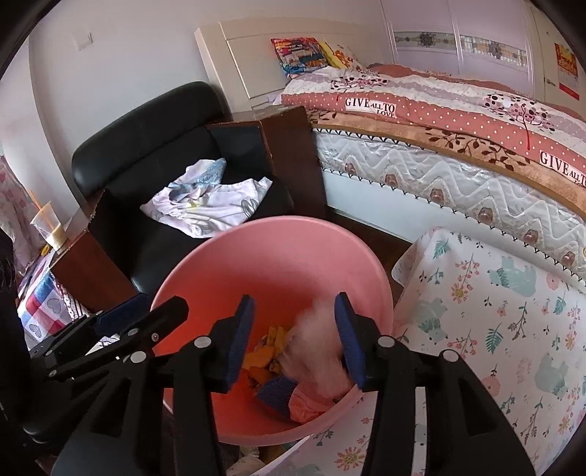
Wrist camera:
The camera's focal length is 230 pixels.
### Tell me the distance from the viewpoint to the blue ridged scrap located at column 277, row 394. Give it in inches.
Maybe 9.1 in.

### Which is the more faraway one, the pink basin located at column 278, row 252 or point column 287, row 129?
Point column 287, row 129, it's more distant.

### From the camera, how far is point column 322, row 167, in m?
0.819 m, roughly.

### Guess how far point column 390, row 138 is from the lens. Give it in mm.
Depth: 535 mm.

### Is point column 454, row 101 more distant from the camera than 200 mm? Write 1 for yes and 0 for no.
1

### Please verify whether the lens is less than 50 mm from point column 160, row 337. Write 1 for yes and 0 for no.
0

